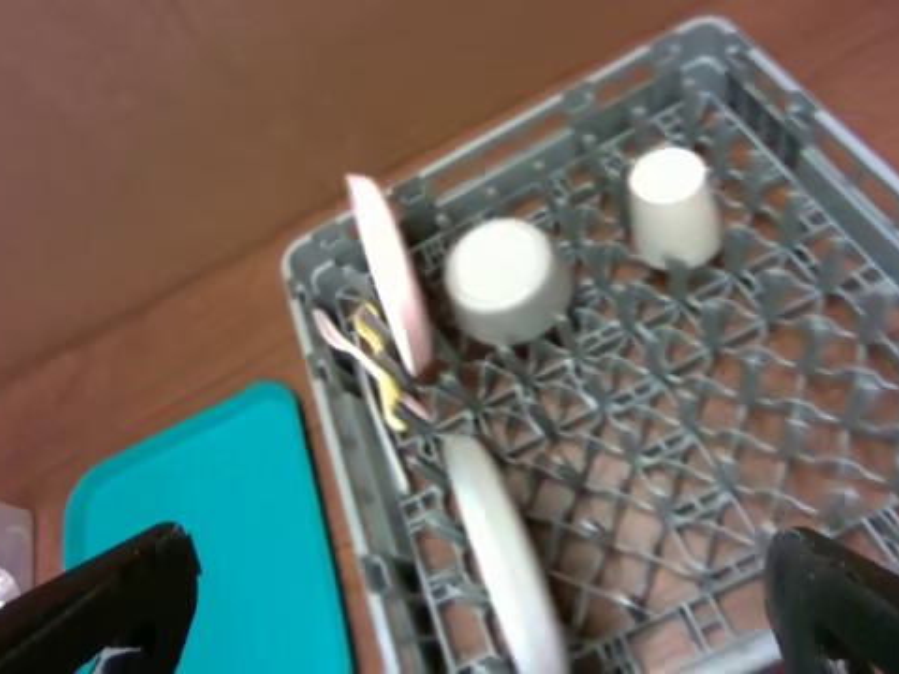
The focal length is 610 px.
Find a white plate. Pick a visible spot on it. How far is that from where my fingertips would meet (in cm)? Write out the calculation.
Where the fingertips would meet: pixel (478, 557), depth ≈ 9.5 cm
White plate: pixel (508, 562), depth ≈ 32.3 cm
Forward = object depth − fingertip depth = 32.3 − 9.5 = 22.8 cm
Right of the fingertips ≈ 1.5 cm
Down from the fingertips ≈ 8.6 cm
Total distance = √(forward² + right² + down²) = √(22.8² + 1.5² + 8.6²) = 24.4 cm
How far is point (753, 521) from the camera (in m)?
0.455
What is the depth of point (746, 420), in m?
0.487
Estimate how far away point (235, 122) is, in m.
0.644
